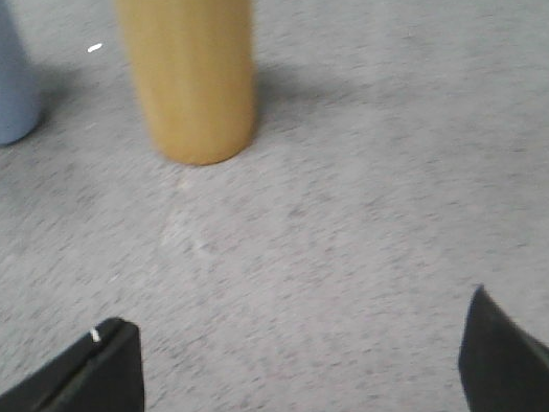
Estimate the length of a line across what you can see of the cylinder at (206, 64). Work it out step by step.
Actual size: about 7.4 cm
Edges: (132, 68), (253, 63)
Apparent size = sqrt((253 - 132)^2 + (68 - 63)^2) = 121 px
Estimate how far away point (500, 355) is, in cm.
9.5
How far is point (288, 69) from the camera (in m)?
0.429
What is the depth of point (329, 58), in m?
0.437
